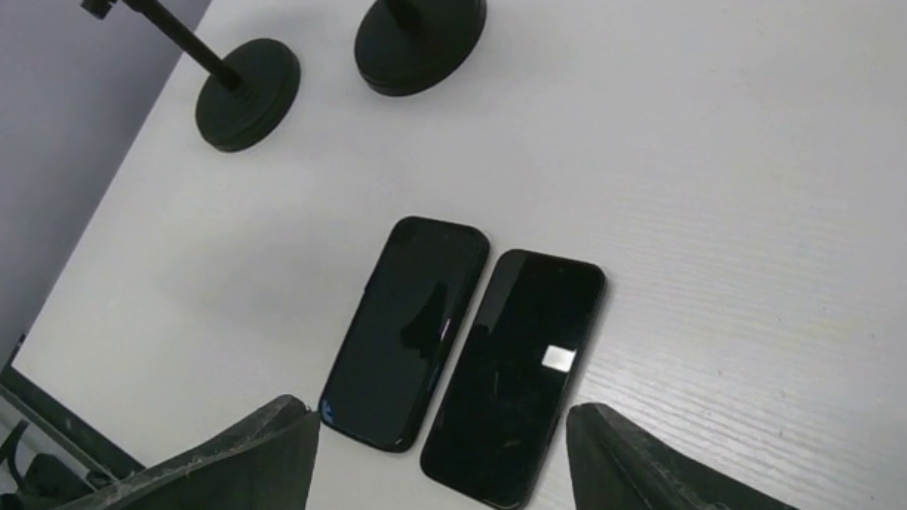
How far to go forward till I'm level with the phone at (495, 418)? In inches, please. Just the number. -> 4.6
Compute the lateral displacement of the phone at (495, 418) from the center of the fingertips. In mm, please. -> right: 28
